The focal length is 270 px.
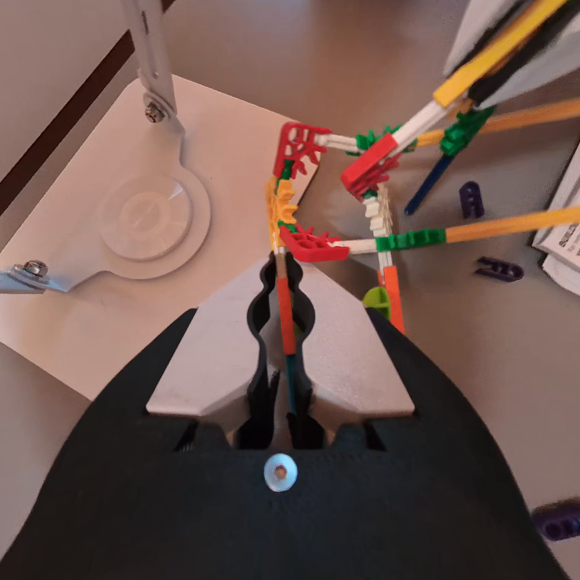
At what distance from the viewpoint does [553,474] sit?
14.8 cm

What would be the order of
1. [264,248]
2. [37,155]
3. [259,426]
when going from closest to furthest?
1. [259,426]
2. [264,248]
3. [37,155]

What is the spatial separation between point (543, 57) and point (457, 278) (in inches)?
4.55

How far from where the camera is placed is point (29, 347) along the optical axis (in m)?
0.167

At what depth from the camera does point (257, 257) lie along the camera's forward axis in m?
0.175

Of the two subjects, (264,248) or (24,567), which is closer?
(24,567)

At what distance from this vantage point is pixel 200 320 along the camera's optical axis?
0.291 ft

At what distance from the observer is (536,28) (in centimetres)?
7.8

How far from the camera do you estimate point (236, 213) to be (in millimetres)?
182

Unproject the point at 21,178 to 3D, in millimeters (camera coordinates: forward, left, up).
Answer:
(197, 205, 85)

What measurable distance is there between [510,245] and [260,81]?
0.213 metres

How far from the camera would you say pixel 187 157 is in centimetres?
19.2

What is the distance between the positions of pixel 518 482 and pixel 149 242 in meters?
0.248

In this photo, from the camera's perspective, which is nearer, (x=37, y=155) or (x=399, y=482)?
(x=399, y=482)

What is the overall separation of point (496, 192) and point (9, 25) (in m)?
0.429

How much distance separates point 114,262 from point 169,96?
0.367ft

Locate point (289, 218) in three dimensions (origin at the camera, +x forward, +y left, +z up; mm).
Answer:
(135, 1, 36)

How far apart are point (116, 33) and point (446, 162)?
29.0 cm

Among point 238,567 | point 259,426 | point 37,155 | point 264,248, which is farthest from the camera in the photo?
point 37,155

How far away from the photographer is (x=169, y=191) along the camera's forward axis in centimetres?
17.8

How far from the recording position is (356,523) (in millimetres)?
45

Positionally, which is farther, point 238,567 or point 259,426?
point 259,426

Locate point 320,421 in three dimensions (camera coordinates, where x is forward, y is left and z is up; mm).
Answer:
(73, -8, -35)
